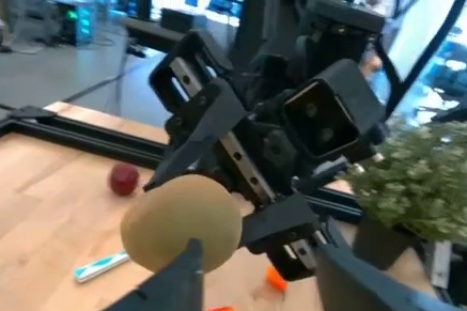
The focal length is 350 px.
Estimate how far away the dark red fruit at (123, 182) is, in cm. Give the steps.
True size ≈ 4.6 cm
Edge pixels: (123, 164), (123, 195)
Size in the image = 195 − 164 = 31 px
Depth = focal length × true size / size in the image = 350 × 4.6 / 31 = 51.9 cm
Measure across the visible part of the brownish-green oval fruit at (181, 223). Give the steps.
True size ≈ 5.5 cm
Edge pixels: (121, 223), (240, 223)
Size in the image = 240 − 121 = 119 px
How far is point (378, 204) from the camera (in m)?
0.418
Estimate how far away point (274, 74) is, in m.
0.306
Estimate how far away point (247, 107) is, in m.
0.208
